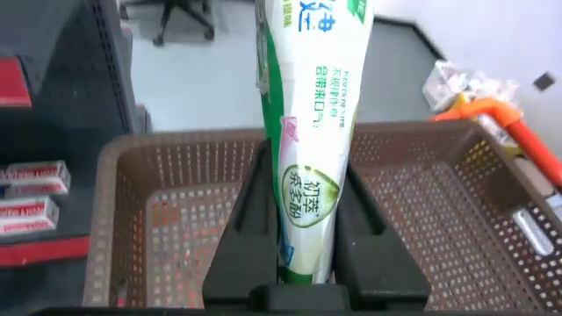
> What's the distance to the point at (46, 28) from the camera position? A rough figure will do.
28 cm
